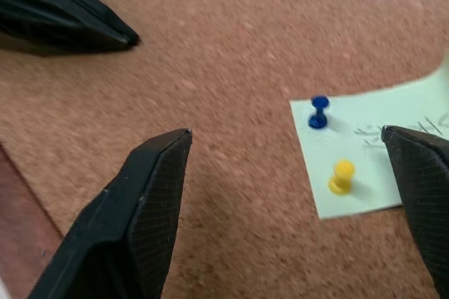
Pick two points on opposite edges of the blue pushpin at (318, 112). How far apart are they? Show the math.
Physical size: about 1.3 cm
Endpoints: (317, 129), (320, 96)
Size in pixels = sqrt((320 - 317)^2 + (129 - 96)^2) = 33 px
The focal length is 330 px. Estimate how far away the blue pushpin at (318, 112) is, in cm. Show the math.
Depth = focal length * physical size / size in pixels = 330 * 1.3 / 33 = 13.0 cm
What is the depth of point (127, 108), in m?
0.138
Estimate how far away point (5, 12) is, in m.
0.145
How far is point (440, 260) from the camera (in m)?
0.075
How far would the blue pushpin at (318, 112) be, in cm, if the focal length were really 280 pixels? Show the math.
Depth = focal length * physical size / size in pixels = 280 * 1.3 / 33 = 11.0 cm
